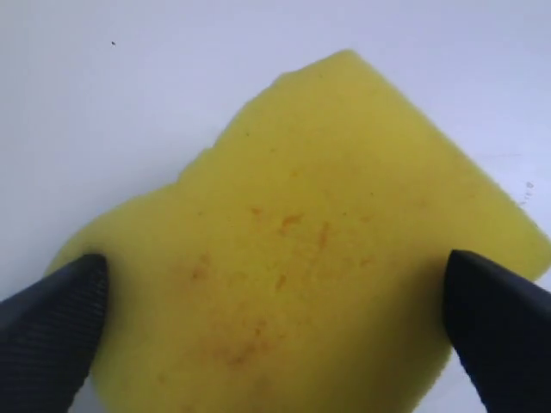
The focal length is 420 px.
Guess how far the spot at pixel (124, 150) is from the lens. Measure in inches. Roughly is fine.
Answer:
I'd say 8 inches.
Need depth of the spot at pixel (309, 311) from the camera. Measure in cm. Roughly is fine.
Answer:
Estimated at 12 centimetres.
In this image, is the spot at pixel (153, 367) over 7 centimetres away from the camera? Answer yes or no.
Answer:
Yes
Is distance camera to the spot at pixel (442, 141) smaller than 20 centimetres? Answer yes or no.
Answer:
Yes
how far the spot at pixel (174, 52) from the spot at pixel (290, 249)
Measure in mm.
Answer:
~134 millimetres
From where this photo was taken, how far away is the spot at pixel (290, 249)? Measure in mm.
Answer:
127 millimetres, roughly.
